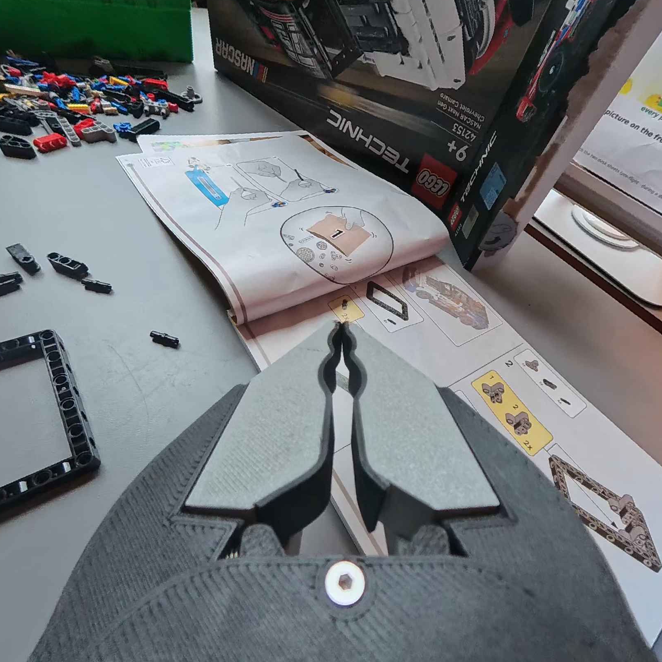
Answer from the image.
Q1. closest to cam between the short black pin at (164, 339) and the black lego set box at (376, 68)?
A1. the short black pin

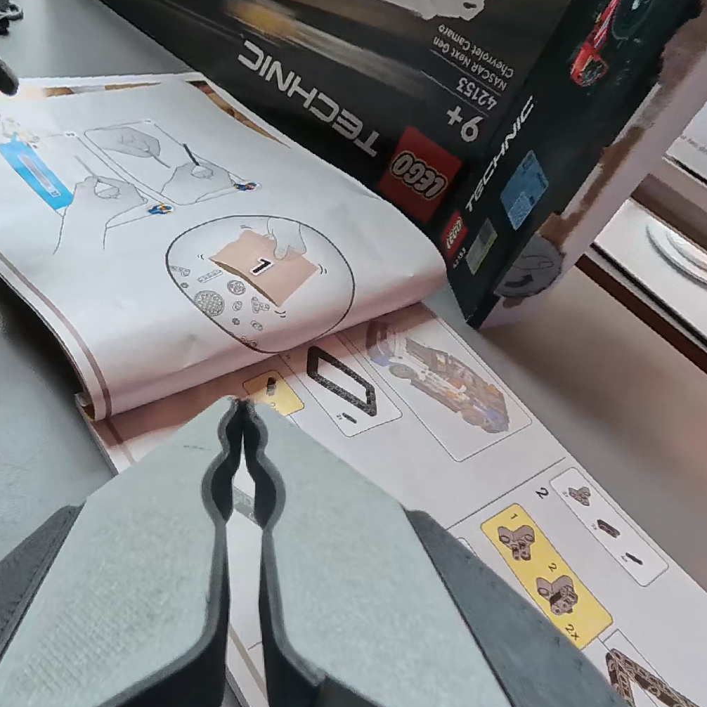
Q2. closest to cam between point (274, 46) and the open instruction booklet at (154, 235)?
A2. the open instruction booklet at (154, 235)

